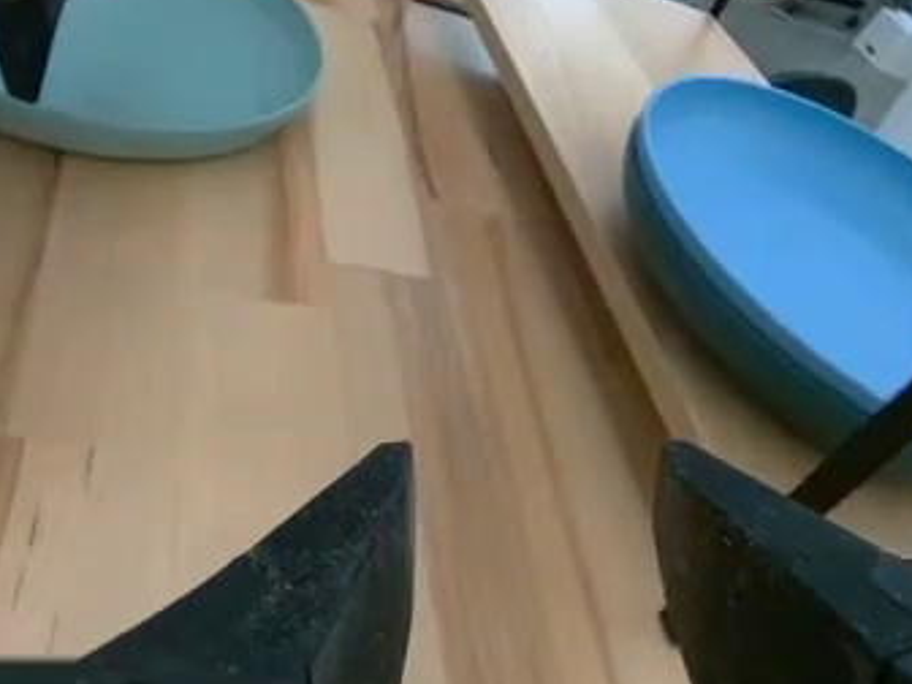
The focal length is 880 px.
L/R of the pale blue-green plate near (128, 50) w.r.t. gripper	Left
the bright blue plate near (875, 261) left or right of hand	Right
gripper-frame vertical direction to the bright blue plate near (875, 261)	Down
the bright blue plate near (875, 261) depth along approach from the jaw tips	25.6 centimeters
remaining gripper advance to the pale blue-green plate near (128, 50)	28.6 centimeters
